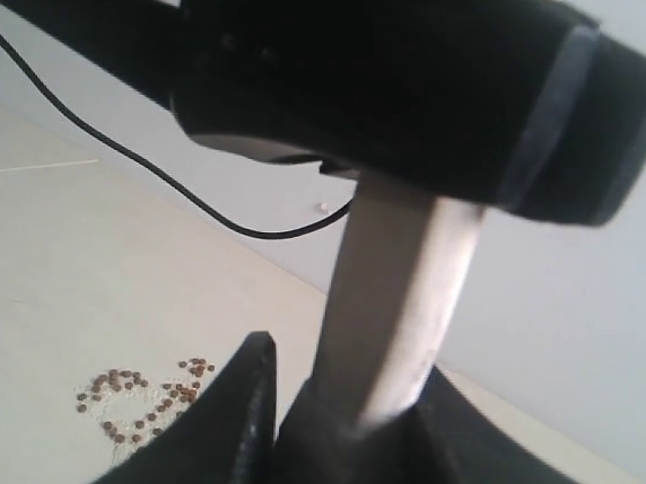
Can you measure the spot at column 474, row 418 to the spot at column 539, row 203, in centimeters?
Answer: 3.6 cm
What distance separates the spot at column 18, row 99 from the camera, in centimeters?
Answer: 121.8 cm
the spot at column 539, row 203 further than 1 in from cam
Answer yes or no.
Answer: Yes
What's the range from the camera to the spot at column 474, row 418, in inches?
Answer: 3.4 in
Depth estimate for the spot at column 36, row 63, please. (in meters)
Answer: 1.150 m
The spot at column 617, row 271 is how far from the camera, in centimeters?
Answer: 61.4 cm
